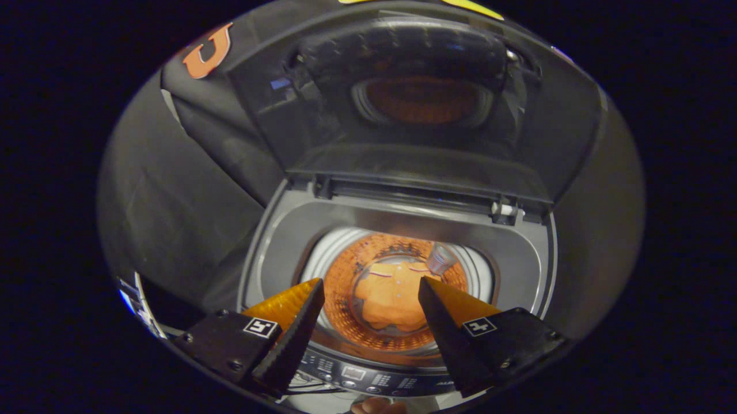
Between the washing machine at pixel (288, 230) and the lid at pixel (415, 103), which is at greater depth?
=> The washing machine.
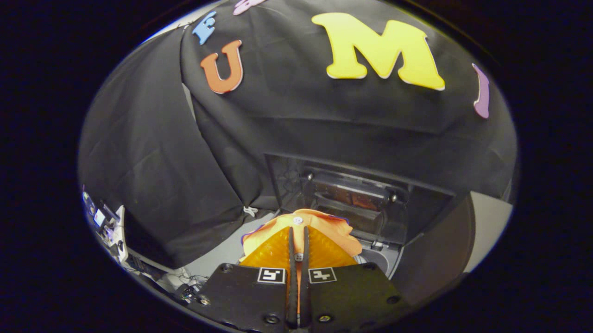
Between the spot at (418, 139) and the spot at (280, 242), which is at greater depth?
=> The spot at (418, 139).
